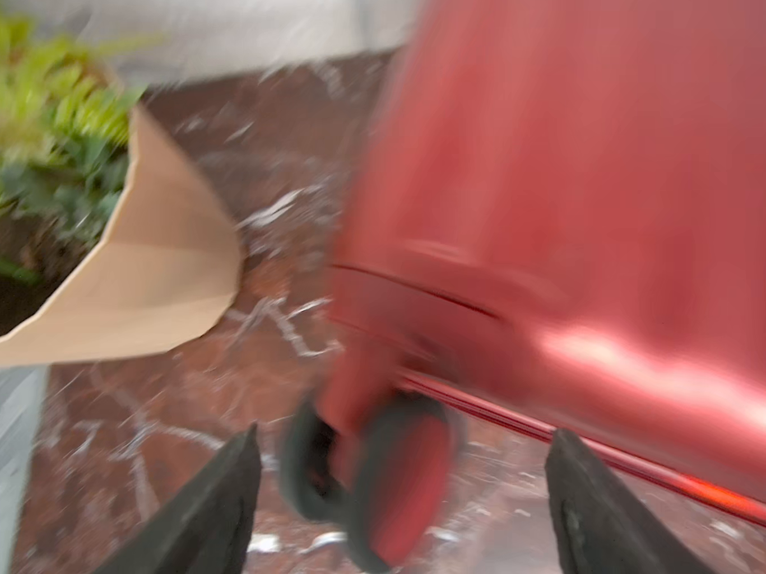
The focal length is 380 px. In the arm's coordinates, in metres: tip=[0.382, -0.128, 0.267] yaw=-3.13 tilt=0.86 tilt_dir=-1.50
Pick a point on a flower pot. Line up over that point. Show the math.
Flower pot: at (148, 291)
Spot straight below the gripper: (420, 418)
Error right in the image ≈ -0.177 m
Error up in the image ≈ 0.076 m
Image right, in the arm's axes = (cos(yaw), sin(yaw)) = (cos(-3.13), sin(-3.13)) = (-1.000, -0.012)
Image up, in the arm's axes = (-sin(yaw), cos(yaw)) = (0.012, -1.000)
Move = error right × image right + error up × image up = -0.177 × (-1.000, -0.012) + 0.076 × (0.012, -1.000) = (0.178, -0.074) m
Goal = tip + move = (0.382, -0.128) + (0.178, -0.074) = (0.560, -0.202) m
Length of the move = √(0.178² + (-0.074)²) = 0.193 m
Lined up to begin with (within 0.02 m)? 0.193 ≥ 0.02, so no
